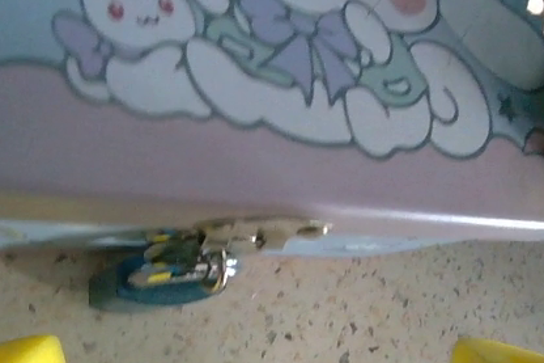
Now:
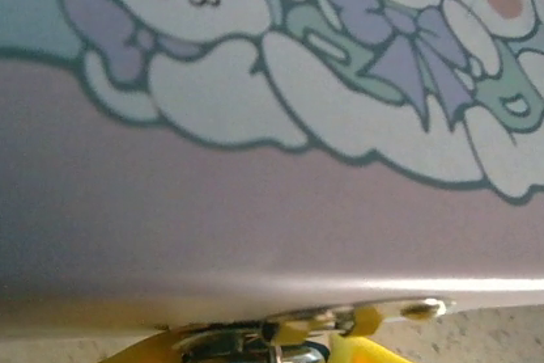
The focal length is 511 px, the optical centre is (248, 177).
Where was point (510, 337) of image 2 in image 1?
[523, 280]
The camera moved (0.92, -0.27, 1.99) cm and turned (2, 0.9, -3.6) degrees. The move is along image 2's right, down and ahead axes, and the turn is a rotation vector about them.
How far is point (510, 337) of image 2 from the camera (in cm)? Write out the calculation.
Match in image 1: (523, 280)
Lens distortion: small
With the camera's turn undone = (523, 280) rotated by (-2, -0.9, 3.6) degrees = (507, 315)
Parallax in y = 315 − 337 = -22 px
Pixels from centre = 315 − 177 = 138 px
Depth = (focal length × move down − pixels from centre × move ahead) / parallax = (511 × (-0.27) − 138 × 1.99) / (-22) = (-137.97 − 274.62) / (-22) = -412.59 / (-22) = 18.8 cm
